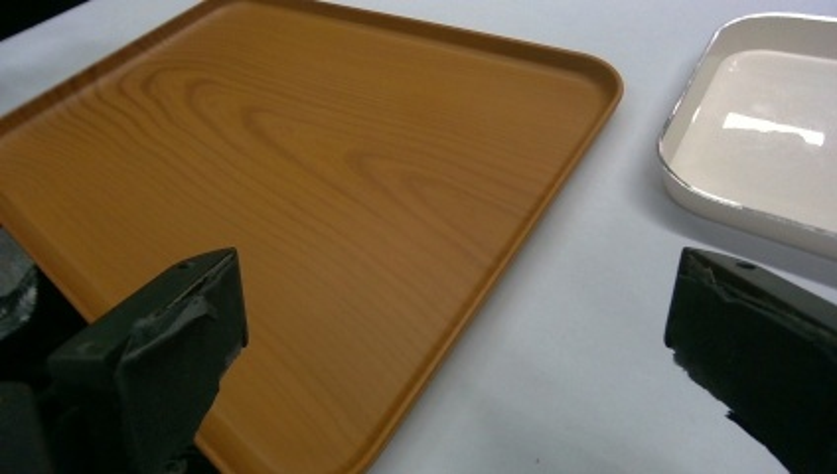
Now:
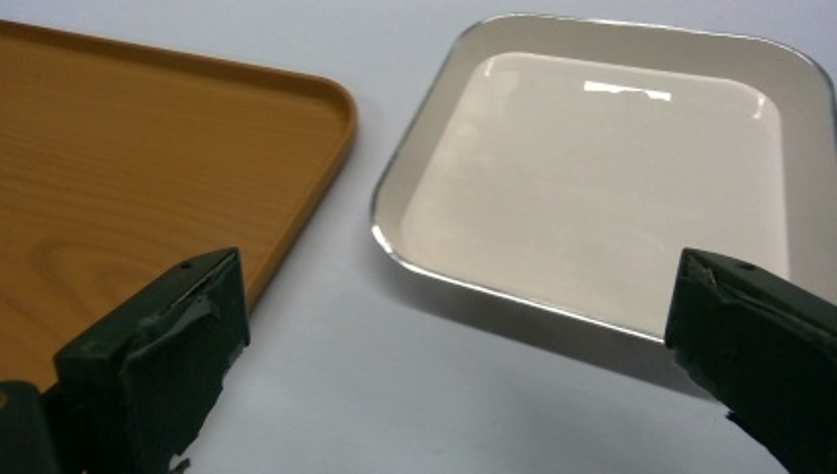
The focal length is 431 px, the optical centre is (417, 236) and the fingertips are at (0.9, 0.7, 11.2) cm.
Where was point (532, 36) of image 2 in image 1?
[780, 35]
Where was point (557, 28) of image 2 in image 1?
[805, 28]
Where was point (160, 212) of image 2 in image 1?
[447, 141]
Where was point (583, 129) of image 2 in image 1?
out of view
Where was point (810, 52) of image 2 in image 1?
out of view
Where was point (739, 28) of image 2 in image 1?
out of view
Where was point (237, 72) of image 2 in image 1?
[503, 45]
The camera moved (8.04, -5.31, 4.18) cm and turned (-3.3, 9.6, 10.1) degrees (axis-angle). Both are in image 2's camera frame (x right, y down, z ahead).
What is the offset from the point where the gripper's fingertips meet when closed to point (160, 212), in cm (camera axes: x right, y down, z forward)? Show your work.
Match in image 1: (447, 141)
Lens distortion: small
Corrected for the turn = (447, 141) rotated by (3.3, -9.6, -10.1) degrees = (355, 117)
Parallax in x = 355 − 160 = 195 px
Pixels from centre = 355 − 417 = -62 px
Depth = (focal length × move right − pixels from centre × move ahead) ÷ parallax = (431 × 8.04 − (-62) × 4.18) ÷ 195 = (3465.24 − (-259.16)) ÷ 195 = 3724.4 ÷ 195 = 19.1 cm
Right of the camera = (x − centre x) × depth ÷ focal length = (160 − 417) × 19.1 ÷ 431 = -11.4 cm
Down from the camera = (y − centre y) × depth ÷ focal length = (212 − 236) × 19.1 ÷ 431 = -1.1 cm
From the fingertips = (right, down, depth) − fingertips = (-11.4, -1.1, 19.1) − (0.9, 0.7, 11.2) = (-12.3, -1.8, 7.9) cm
If I closed now, would that point be between the fingertips? no
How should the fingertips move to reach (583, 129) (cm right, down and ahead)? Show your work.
Match in image 1: out of view, so can't triangulate
Depth by eye ≈ 18.9 cm
Right of the camera = (x − centre x) × depth ÷ focal length = (583 − 417) × 18.9 ÷ 431 = 7.3 cm
Down from the camera = (y − centre y) × depth ÷ focal length = (129 − 236) × 18.9 ÷ 431 = -4.7 cm
From the fingertips = (right, down, depth) − fingertips = (7.3, -4.7, 18.9) − (0.9, 0.7, 11.2) = (6.4, -5.4, 7.7) cm
If I closed now, would that point be between the fingertips? no
